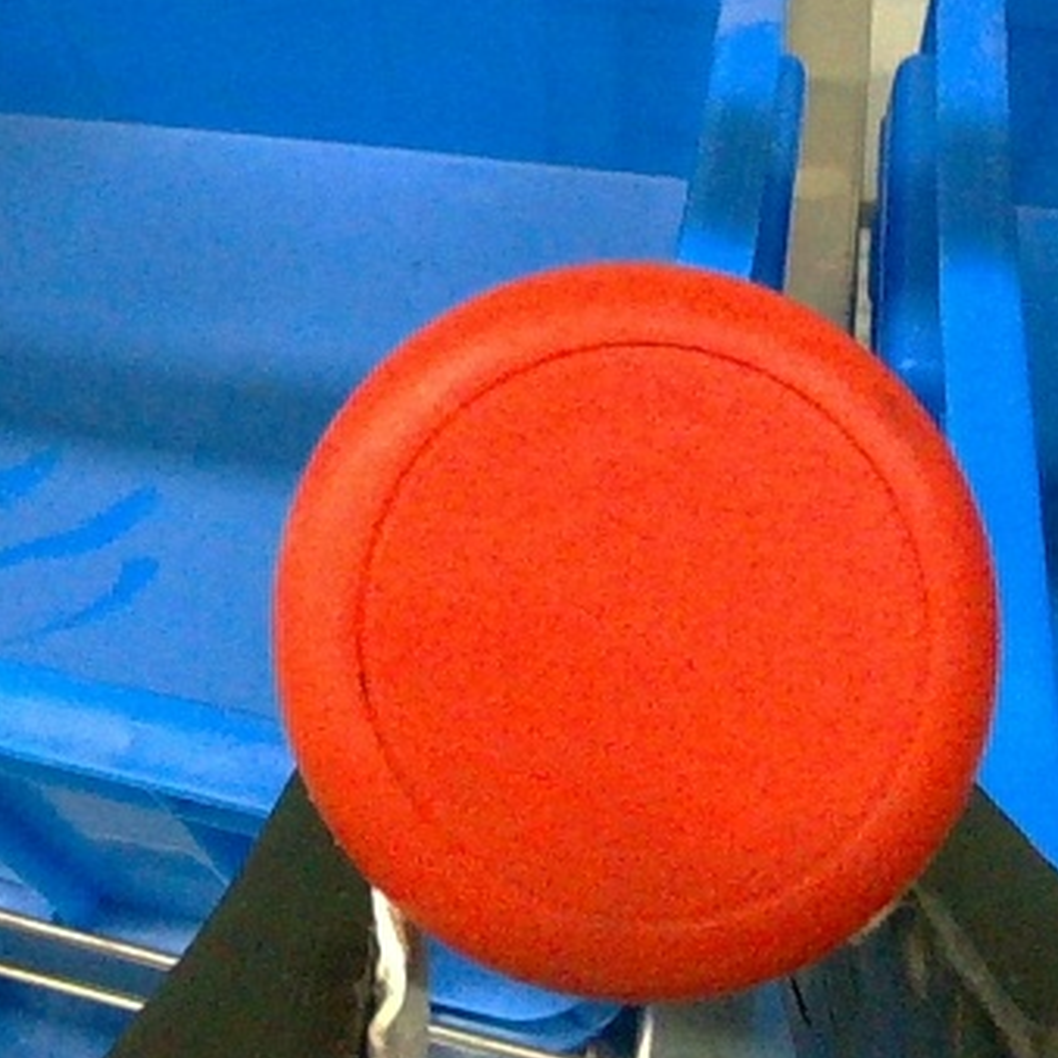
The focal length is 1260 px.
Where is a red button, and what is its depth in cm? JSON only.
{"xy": [638, 635], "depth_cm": 5.9}
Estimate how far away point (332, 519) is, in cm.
6.1
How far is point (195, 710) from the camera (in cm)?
19.5
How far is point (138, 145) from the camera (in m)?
0.525
